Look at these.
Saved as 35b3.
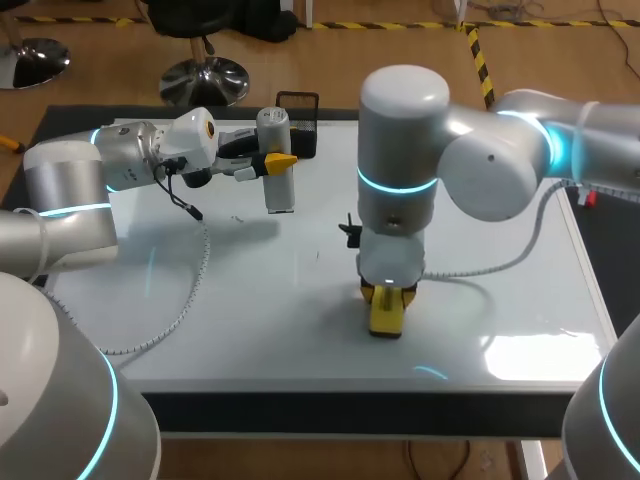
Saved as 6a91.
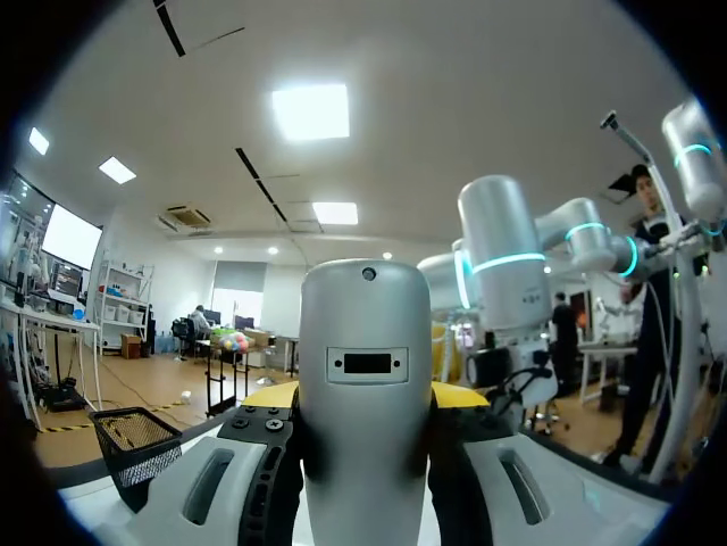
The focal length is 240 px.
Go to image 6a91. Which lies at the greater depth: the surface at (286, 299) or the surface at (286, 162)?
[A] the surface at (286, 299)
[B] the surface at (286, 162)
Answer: [A]
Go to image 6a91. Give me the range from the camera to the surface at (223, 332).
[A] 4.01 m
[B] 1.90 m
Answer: [B]
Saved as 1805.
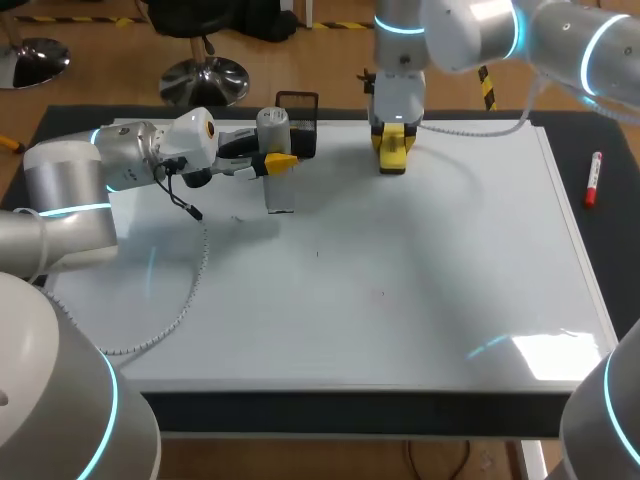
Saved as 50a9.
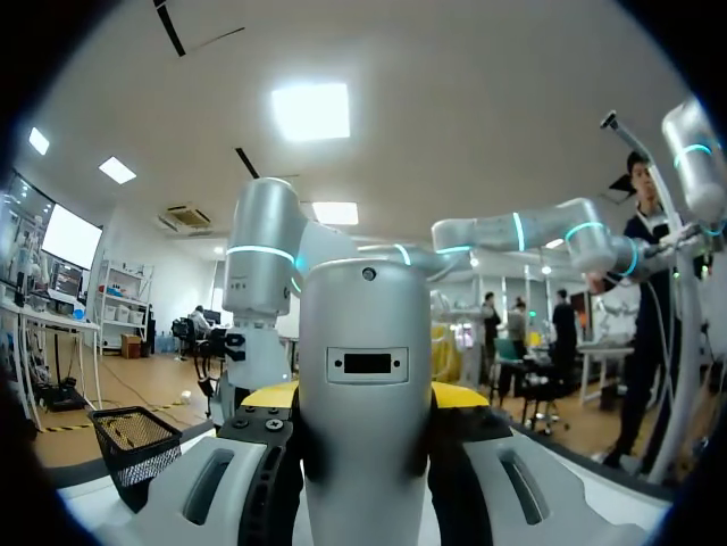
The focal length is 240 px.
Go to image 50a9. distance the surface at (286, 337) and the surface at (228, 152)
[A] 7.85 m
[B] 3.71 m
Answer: [B]
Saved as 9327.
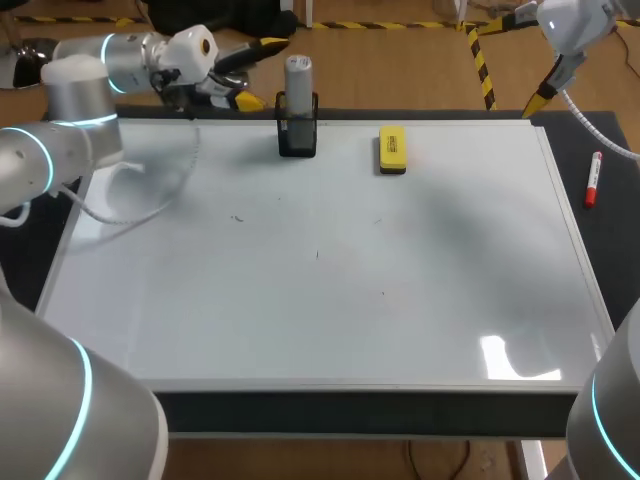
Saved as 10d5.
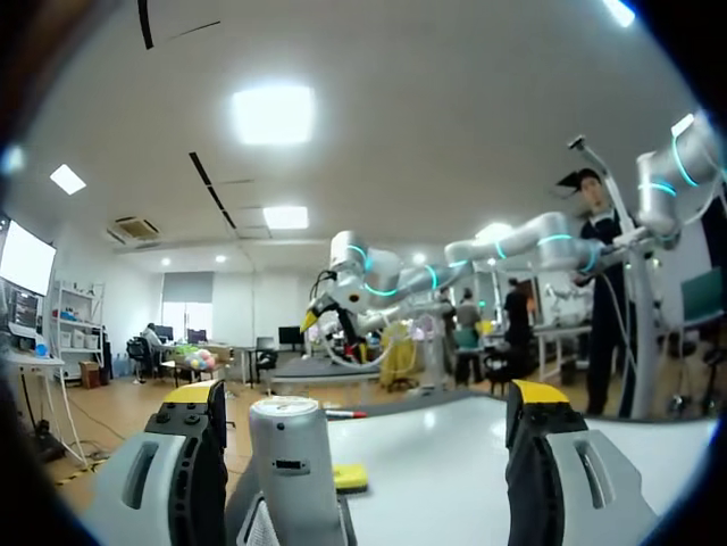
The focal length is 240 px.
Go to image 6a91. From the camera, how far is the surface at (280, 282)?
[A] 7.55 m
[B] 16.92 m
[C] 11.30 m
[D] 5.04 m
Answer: [D]
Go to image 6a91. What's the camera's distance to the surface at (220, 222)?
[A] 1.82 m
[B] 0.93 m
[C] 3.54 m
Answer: [C]
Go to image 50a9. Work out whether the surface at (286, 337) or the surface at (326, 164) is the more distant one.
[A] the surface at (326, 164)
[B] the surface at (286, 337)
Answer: [B]
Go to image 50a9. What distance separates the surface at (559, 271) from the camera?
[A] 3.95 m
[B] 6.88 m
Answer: [A]
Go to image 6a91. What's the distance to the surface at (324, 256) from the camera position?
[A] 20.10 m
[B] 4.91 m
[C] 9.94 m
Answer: [B]
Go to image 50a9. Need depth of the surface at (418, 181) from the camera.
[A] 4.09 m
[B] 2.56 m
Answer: [B]
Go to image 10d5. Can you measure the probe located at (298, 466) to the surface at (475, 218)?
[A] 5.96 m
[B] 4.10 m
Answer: [B]
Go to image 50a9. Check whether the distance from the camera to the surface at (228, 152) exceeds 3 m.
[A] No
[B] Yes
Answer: [A]
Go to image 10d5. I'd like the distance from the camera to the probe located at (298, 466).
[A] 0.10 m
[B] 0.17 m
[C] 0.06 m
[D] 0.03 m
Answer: [A]
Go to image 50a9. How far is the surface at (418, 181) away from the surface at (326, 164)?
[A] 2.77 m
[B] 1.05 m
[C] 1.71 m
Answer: [B]
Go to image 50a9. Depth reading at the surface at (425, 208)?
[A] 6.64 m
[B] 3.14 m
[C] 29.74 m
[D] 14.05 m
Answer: [B]
